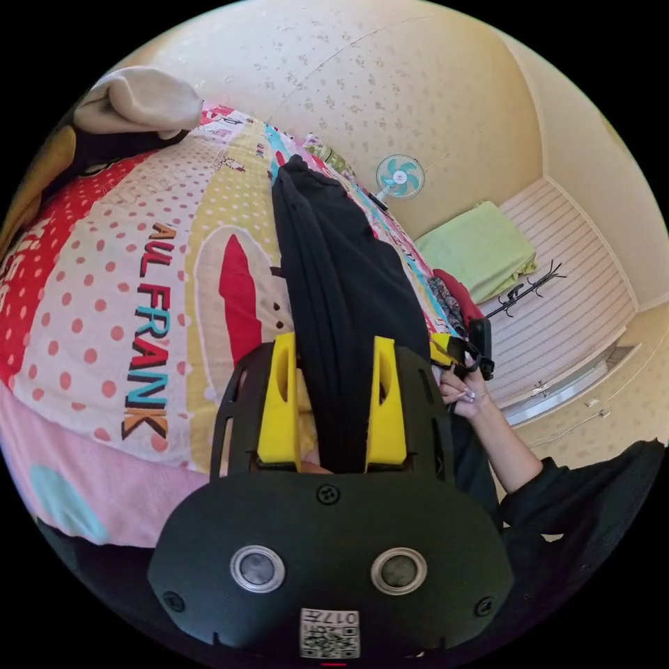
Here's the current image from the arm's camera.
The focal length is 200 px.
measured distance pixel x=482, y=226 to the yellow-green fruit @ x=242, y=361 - No yellow-green fruit in this image.
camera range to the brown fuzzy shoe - Brown fuzzy shoe not visible.
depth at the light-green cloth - 1.78m.
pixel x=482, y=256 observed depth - 1.80m.
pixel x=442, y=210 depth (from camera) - 1.81m.
